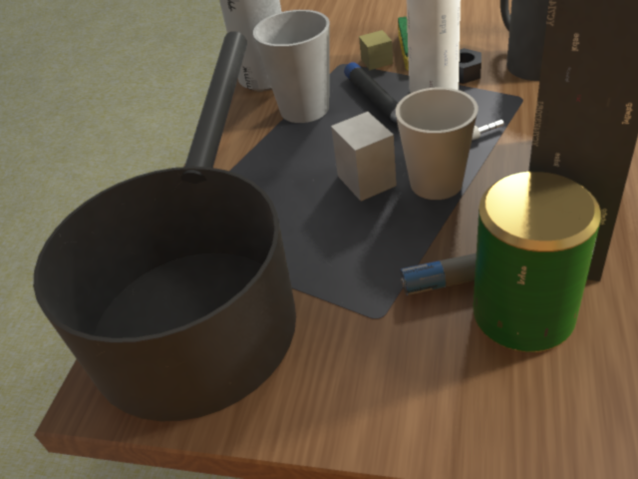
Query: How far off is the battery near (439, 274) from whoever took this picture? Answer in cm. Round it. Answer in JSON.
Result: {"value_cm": 50}
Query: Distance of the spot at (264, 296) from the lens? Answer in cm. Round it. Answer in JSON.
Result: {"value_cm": 43}
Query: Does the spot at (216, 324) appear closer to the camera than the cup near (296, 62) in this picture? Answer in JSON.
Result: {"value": true}
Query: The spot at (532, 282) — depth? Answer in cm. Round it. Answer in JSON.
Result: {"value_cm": 40}
